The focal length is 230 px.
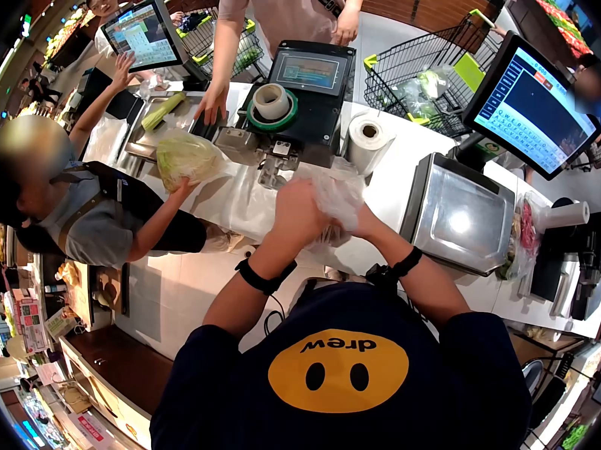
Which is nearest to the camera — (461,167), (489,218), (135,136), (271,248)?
(271,248)

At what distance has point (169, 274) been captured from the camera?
5.365ft

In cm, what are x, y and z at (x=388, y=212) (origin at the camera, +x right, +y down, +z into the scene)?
(31.4, -4.5, 78.4)

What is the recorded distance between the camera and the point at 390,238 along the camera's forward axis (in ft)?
1.310

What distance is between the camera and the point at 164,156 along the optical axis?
1.893 feet

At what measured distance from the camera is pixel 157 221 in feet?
2.156

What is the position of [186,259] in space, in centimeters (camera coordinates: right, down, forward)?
(-91.5, 27.8, 168.1)

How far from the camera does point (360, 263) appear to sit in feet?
2.511

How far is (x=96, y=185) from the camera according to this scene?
1.543 ft

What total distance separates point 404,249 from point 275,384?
311 millimetres

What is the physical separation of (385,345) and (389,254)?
0.174 meters

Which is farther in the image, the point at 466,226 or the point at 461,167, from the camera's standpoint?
the point at 461,167

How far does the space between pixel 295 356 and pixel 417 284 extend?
0.244 metres

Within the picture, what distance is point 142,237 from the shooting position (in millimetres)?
624

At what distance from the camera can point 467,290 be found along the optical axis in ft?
2.156

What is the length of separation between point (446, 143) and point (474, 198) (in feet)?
0.903

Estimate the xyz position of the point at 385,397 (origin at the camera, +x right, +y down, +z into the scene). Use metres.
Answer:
(0.083, 0.171, 0.170)

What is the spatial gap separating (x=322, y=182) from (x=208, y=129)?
0.688 m

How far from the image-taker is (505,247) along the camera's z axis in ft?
1.706

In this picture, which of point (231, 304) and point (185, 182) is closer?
point (231, 304)

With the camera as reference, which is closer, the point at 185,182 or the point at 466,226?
the point at 466,226

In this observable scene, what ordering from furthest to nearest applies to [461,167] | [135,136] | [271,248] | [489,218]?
[135,136]
[461,167]
[489,218]
[271,248]

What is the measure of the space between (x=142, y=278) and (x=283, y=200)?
6.402 feet
